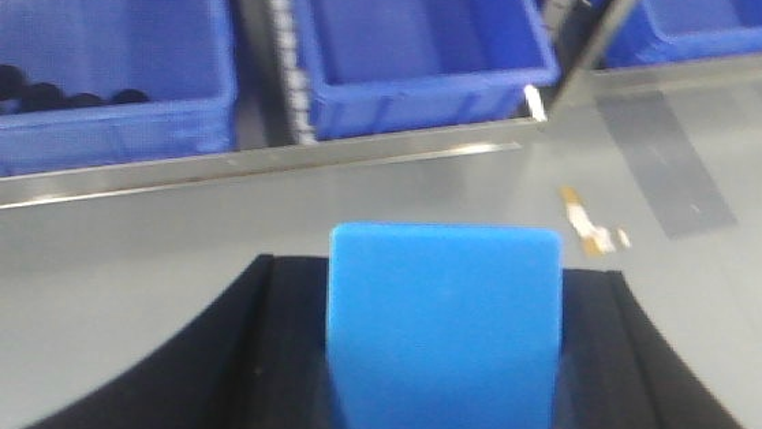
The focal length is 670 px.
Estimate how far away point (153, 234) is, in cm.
110.1
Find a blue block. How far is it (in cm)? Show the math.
Position in the image: (444, 313)
Edge pixels: (328, 345), (559, 349)
Span in pixels = sqrt((559 - 328)**2 + (349 - 345)**2) = 231 px
True span ~ 3.4 cm
Distance = focal length * true span / span in pixels = 670 * 3.4 / 231 = 9.9 cm
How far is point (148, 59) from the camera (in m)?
1.011
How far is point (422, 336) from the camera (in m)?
0.100
